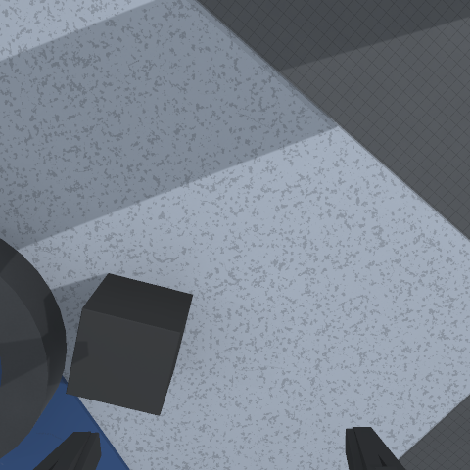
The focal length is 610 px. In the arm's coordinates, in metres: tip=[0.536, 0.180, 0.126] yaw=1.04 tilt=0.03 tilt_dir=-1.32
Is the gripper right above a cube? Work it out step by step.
Cube: at (128, 344)
Spot straight below the gripper: (249, 245)
Offset right in the image ≈ -0.047 m
Offset up in the image ≈ -0.027 m
Image right, in the arm's axes = (cos(yaw), sin(yaw)) = (cos(1.04), sin(1.04)) = (0.506, 0.862)
Image up, in the arm's axes = (-sin(yaw), cos(yaw)) = (-0.862, 0.506)
Move = offset right × image right + offset up × image up = -0.047 × (0.506, 0.862) + (-0.027) × (-0.862, 0.506) = (-0.001, -0.054) m
New position = tip + move = (0.536, 0.180) + (-0.001, -0.054) = (0.535, 0.126) m
Distance to move = √((-0.001)² + (-0.054)²) = 0.054 m
Lined up (within 0.02 m)? 0.054 ≥ 0.02, so no
